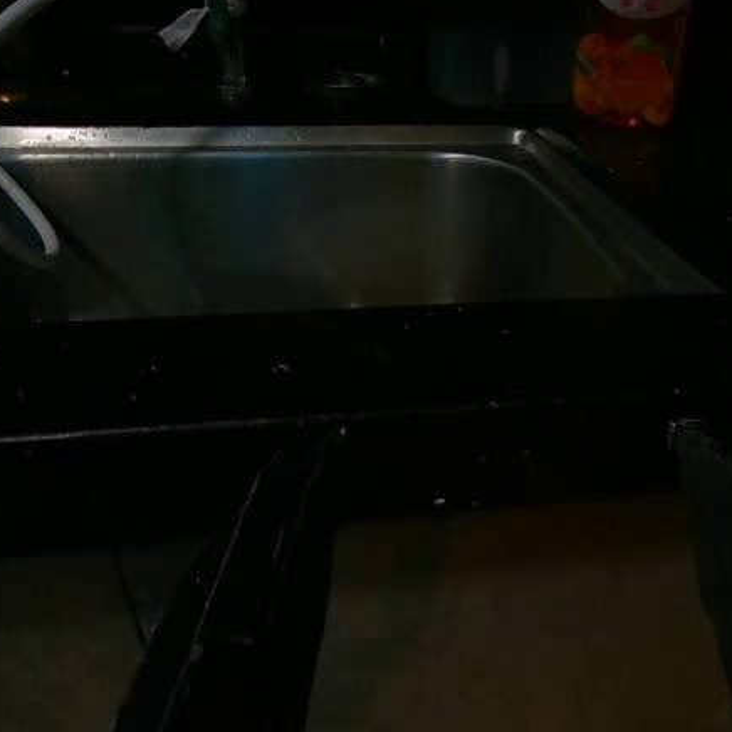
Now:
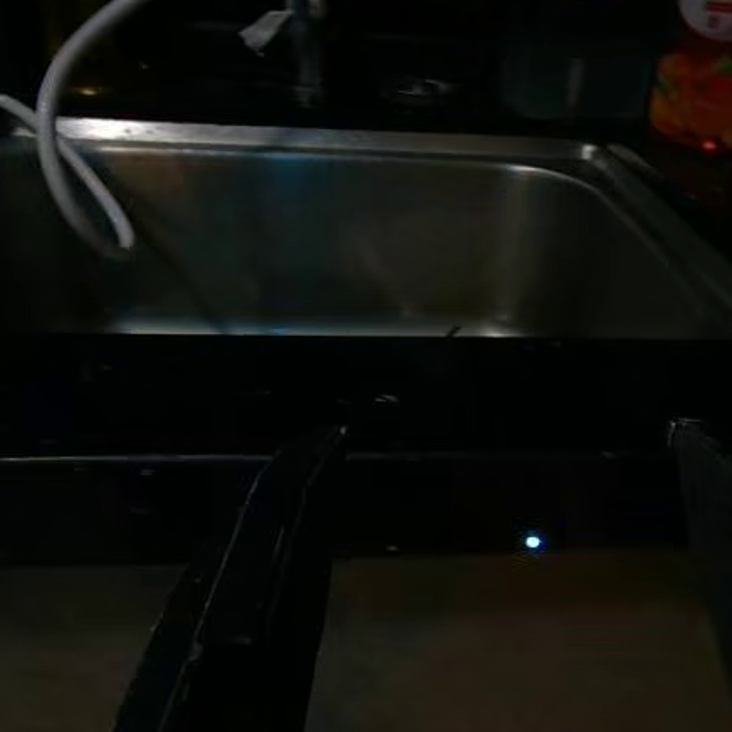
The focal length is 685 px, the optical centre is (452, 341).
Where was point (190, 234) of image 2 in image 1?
[122, 239]
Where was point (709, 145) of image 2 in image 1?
[632, 122]
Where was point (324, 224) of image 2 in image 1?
[259, 222]
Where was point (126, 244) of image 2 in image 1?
[52, 251]
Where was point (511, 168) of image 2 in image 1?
[442, 156]
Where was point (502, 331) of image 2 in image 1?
hidden
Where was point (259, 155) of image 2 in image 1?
[187, 155]
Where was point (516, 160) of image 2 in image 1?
[448, 148]
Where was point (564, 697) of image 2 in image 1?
[510, 664]
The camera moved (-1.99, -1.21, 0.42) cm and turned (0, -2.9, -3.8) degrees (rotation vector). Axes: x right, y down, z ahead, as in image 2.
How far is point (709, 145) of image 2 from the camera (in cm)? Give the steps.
Match in image 1: (632, 122)
Lens distortion: small
Without the rotation = (632, 122) rotated by (0, 2.9, 3.8) degrees = (684, 132)
Shift in x = 684 − 709 = -25 px
Pixels from centre = 684 − 452 = 232 px
Depth = (focal length × move right − pixels from centre × move ahead) ÷ shift = (685 × (-1.99) − 232 × 0.42) ÷ (-25) = (-1363.15 − 97.44) ÷ (-25) = -1460.59 ÷ (-25) = 58.4 cm
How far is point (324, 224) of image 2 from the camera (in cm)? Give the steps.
Match in image 1: (259, 222)
Lens distortion: small
Without the rotation = (259, 222) rotated by (0, 2.9, 3.8) degrees = (304, 212)
Shift in x = 304 − 324 = -20 px
Pixels from centre = 304 − 452 = -148 px
Depth = (focal length × move right − pixels from centre × move ahead) ÷ shift = (685 × (-1.99) − (-148) × 0.42) ÷ (-20) = (-1363.15 − (-62.16)) ÷ (-20) = -1300.99 ÷ (-20) = 65.0 cm
